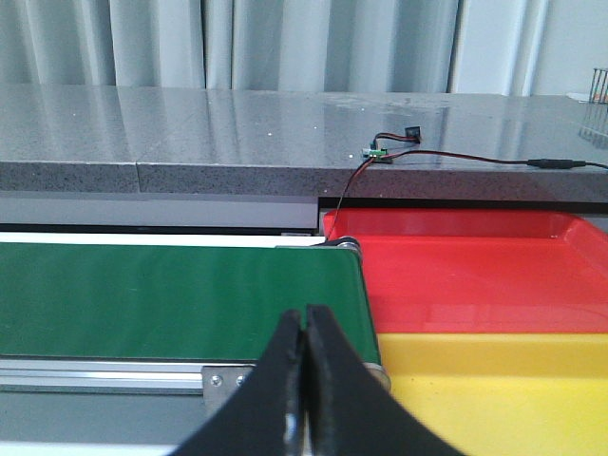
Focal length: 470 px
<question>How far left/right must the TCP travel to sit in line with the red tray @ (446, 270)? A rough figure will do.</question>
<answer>0.16 metres right or so.</answer>
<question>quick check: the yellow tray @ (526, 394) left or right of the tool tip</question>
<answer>Pretty sure it's right.</answer>
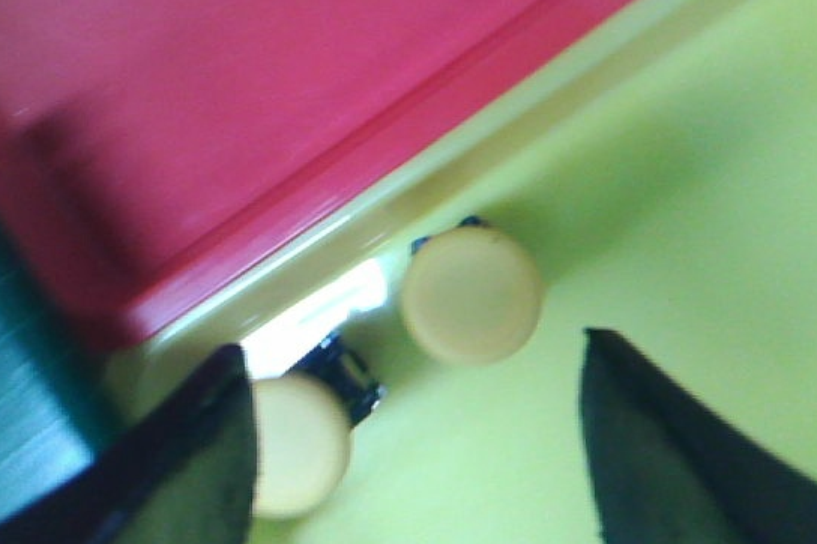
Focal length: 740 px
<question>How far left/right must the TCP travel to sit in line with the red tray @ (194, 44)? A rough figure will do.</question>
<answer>0.09 metres left or so.</answer>
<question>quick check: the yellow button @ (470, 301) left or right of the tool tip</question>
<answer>Pretty sure it's right.</answer>
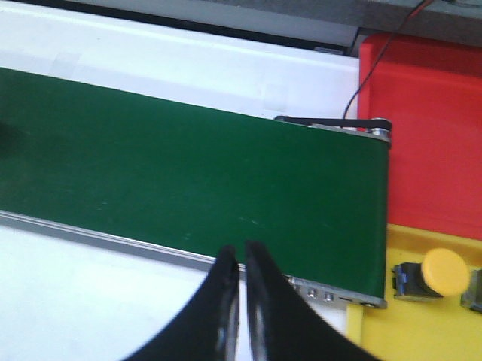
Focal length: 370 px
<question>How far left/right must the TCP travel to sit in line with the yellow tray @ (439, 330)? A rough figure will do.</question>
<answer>0.18 metres right or so.</answer>
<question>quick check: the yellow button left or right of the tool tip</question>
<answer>Pretty sure it's right.</answer>
